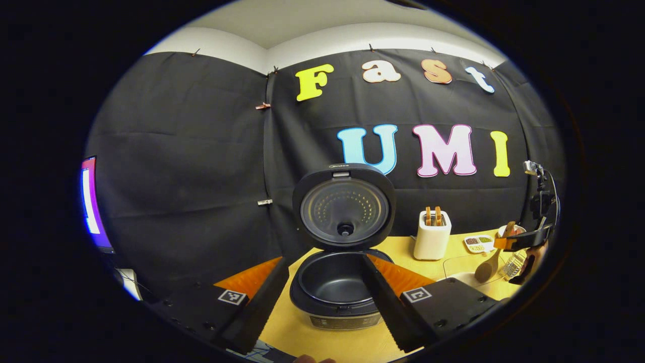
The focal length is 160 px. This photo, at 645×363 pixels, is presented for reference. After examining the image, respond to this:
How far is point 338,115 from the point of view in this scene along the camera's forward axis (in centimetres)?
89.0

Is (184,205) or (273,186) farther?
(273,186)

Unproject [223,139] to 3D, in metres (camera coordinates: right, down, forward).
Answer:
(-0.558, -0.277, 0.762)

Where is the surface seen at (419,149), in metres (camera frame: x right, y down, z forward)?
(0.517, -0.198, 0.726)

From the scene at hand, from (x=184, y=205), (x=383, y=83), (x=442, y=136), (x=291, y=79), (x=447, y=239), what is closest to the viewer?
(x=447, y=239)

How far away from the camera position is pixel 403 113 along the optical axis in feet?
2.411

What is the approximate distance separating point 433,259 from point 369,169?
1.707 feet

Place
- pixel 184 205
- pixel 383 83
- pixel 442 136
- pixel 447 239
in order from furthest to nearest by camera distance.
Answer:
pixel 383 83
pixel 442 136
pixel 184 205
pixel 447 239

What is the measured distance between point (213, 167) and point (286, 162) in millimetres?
489

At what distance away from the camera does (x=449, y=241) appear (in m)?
0.549

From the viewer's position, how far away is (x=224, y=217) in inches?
29.04

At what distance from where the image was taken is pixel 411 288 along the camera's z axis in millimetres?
69

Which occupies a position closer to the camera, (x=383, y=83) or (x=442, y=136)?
(x=442, y=136)

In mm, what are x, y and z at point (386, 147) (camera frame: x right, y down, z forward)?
(346, -214, 802)

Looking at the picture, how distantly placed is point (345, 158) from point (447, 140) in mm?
608

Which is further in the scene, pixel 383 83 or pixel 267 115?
pixel 267 115

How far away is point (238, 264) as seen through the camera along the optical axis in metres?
0.743

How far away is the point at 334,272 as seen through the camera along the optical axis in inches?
15.49

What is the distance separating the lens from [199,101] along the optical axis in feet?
1.899

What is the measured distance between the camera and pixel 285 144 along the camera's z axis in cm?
104.3

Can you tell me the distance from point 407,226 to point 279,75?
5.120ft

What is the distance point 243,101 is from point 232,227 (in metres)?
0.913

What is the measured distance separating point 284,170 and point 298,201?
72.9 cm
